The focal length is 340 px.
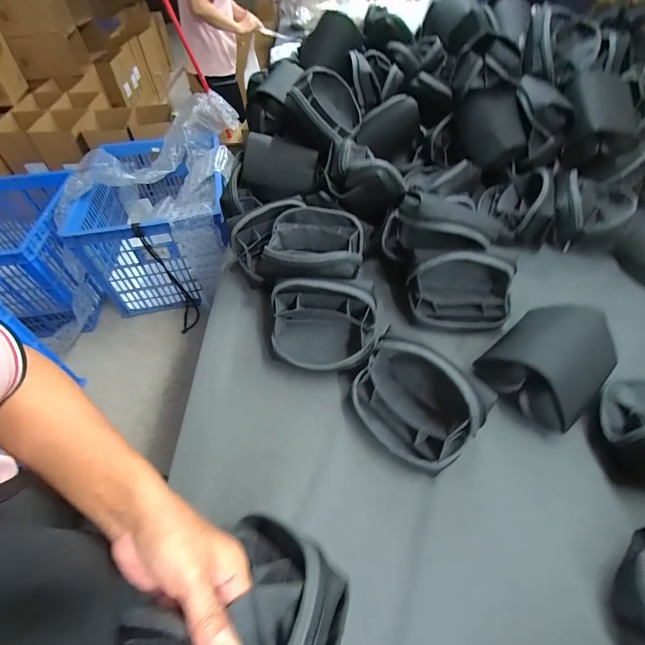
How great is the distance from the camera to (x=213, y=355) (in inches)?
23.53

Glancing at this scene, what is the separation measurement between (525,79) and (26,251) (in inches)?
78.82

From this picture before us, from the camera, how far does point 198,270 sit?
1.706 meters

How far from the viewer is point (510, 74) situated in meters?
0.705

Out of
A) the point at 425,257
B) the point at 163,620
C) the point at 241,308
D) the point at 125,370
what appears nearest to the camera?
the point at 163,620

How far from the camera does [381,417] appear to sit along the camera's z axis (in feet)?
1.568

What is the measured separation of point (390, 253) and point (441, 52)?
76.9 centimetres

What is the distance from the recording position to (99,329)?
6.224 ft

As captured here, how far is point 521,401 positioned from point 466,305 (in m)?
0.174

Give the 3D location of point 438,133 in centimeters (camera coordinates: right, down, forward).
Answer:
(29.4, -48.0, 85.6)

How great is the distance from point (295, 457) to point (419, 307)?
31.6cm

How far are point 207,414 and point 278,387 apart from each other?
0.119m

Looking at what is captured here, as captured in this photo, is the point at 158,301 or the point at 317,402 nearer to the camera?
the point at 317,402

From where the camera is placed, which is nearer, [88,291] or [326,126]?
[326,126]

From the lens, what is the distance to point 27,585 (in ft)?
0.575

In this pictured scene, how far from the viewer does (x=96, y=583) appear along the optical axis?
21.5 centimetres

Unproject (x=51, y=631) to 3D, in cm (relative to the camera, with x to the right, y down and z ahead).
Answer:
(-13.8, 15.8, 17.1)

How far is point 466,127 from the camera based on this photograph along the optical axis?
0.825 m

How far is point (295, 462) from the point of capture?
0.489m

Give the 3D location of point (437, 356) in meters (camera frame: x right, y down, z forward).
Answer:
(0.141, 0.042, 0.412)

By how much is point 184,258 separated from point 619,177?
65.47 inches

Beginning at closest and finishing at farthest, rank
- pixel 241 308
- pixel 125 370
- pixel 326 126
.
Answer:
1. pixel 241 308
2. pixel 326 126
3. pixel 125 370
